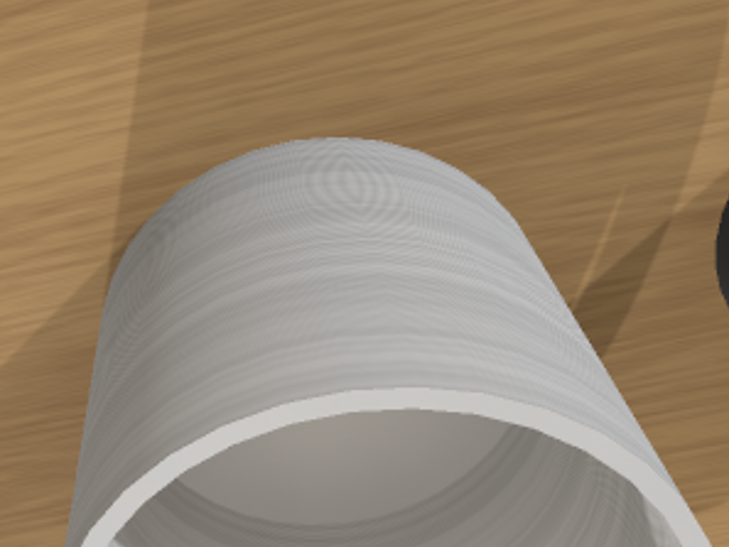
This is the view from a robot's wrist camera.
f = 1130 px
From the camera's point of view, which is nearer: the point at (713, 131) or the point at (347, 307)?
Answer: The point at (347, 307)
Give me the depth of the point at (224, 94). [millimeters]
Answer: About 205 mm
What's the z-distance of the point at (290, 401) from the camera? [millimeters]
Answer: About 134 mm
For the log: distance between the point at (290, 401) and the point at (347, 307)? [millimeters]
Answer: About 22 mm
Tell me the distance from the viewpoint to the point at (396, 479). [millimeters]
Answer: About 243 mm
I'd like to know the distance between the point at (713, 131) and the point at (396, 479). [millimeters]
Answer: About 90 mm
